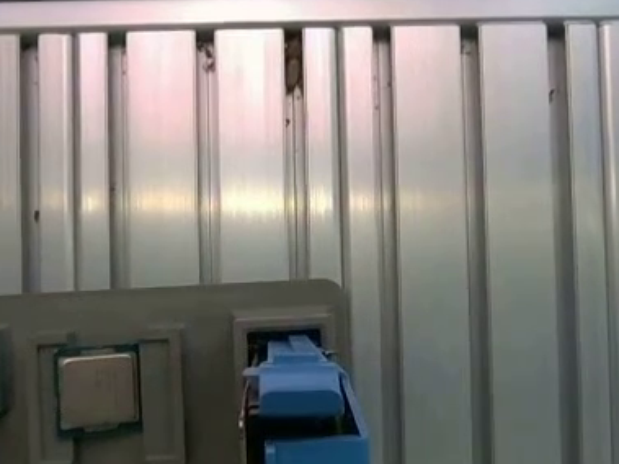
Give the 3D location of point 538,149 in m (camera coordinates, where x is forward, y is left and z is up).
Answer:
(0.302, -0.103, 0.037)

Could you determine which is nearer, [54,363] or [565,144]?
[54,363]

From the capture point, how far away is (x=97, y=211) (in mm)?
287

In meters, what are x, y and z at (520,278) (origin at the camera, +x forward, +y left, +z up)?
(0.296, -0.094, -0.021)

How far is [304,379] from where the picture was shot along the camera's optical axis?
12.7 centimetres

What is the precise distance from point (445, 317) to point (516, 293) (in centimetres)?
3.4

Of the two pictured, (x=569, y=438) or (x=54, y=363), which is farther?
(x=569, y=438)

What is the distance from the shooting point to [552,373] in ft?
0.96

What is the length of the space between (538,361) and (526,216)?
0.215ft

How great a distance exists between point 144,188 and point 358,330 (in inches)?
4.52

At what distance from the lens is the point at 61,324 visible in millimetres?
271

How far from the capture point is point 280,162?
294 millimetres

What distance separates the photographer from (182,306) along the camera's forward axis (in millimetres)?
276

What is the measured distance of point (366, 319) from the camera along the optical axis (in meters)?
0.29

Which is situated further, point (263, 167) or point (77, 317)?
point (263, 167)

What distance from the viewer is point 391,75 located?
0.996ft

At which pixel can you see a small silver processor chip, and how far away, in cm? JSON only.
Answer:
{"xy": [98, 391], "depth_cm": 26.1}

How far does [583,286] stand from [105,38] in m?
0.24
